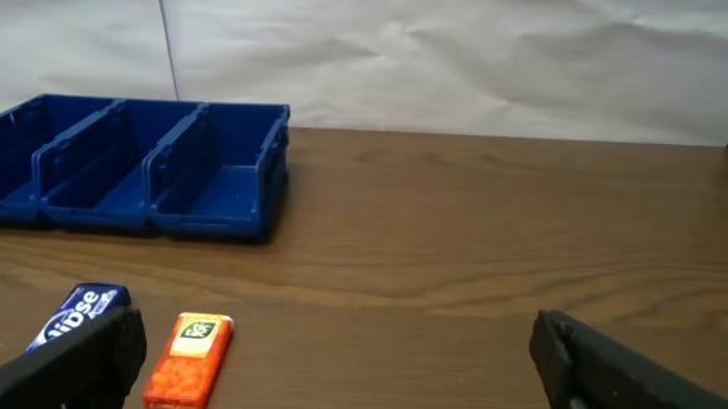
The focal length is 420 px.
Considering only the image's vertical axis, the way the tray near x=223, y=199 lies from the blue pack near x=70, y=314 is up.
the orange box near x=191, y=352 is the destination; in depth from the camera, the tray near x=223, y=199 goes closer
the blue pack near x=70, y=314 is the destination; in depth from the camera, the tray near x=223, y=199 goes closer
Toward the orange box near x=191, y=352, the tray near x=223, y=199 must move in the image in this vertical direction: down.
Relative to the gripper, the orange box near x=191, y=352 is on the left.
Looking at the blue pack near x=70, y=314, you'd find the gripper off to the right in this shot.
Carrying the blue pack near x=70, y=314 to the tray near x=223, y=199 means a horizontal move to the right in the frame.
